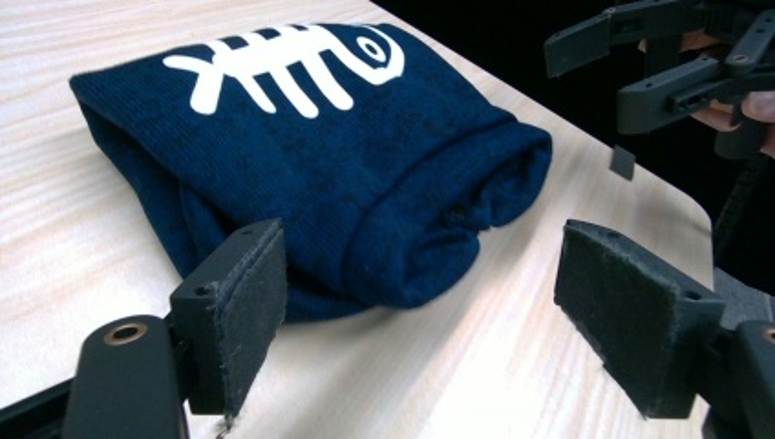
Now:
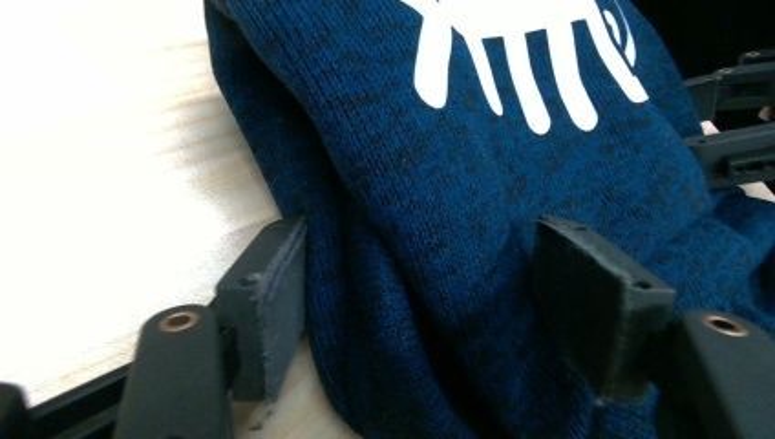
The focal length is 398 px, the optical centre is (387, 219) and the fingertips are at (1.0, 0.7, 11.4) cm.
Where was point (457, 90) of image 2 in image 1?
[226, 103]
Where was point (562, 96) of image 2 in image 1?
[324, 94]
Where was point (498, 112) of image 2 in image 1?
[271, 111]
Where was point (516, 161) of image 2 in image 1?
[293, 133]
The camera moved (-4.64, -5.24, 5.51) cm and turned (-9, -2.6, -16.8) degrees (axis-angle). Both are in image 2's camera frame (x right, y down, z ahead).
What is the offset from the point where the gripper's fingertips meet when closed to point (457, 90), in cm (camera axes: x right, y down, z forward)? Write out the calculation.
Match in image 1: (226, 103)
Lens distortion: small
Corrected for the turn = (226, 103) rotated by (9, 2.6, 16.8) degrees = (288, -8)
Disparity in x = 288 - 457 = -169 px
Pixels from centre = 288 - 387 = -99 px
Depth = (focal length × move right - pixels from centre × move ahead) / disparity = (398 × (-4.64) - (-99) × 5.51) / (-169) = (-1846.72 - (-545.49)) / (-169) = -1301.23 / (-169) = 7.7 cm
Right of the camera = (x - centre x) × depth / focal length = (457 - 387) × 7.7 / 398 = 1.4 cm
Down from the camera = (y - centre y) × depth / focal length = (90 - 219) × 7.7 / 398 = -2.5 cm
From the fingertips = (right, down, depth) - fingertips = (1.4, -2.5, 7.7) - (1.0, 0.7, 11.4) = (0.4, -3.2, -3.7) cm
Would the fingertips close on that exact spot? no
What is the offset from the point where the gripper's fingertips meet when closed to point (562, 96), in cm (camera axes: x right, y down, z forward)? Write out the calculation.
Match in image 1: (324, 94)
Lens distortion: small
Corrected for the turn = (324, 94) rotated by (9, 2.6, 16.8) degrees = (389, 11)
Disparity in x = 389 - 562 = -173 px
Pixels from centre = 389 - 387 = 2 px
Depth = (focal length × move right - pixels from centre × move ahead) / disparity = (398 × (-4.64) - 2 × 5.51) / (-173) = (-1846.72 - 11.02) / (-173) = -1857.74 / (-173) = 10.7 cm
Right of the camera = (x - centre x) × depth / focal length = (562 - 387) × 10.7 / 398 = 4.7 cm
Down from the camera = (y - centre y) × depth / focal length = (96 - 219) × 10.7 / 398 = -3.3 cm
From the fingertips = (right, down, depth) - fingertips = (4.7, -3.3, 10.7) - (1.0, 0.7, 11.4) = (3.7, -4.0, -0.7) cm
Would the fingertips close on that exact spot? no
